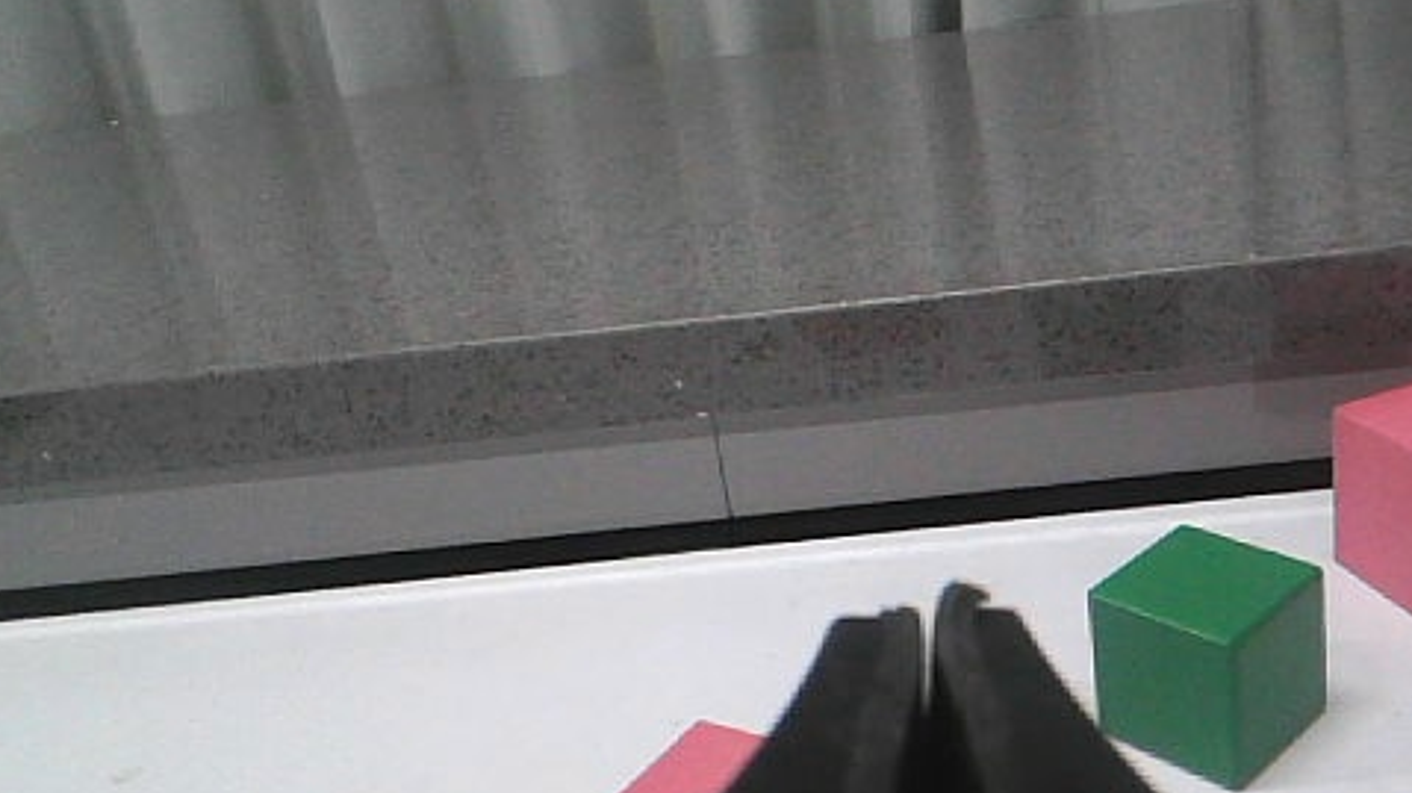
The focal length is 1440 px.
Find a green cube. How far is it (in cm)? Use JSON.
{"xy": [1204, 626], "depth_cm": 39.7}
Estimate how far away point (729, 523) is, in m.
0.595
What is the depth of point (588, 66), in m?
1.135
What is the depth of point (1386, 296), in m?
0.529
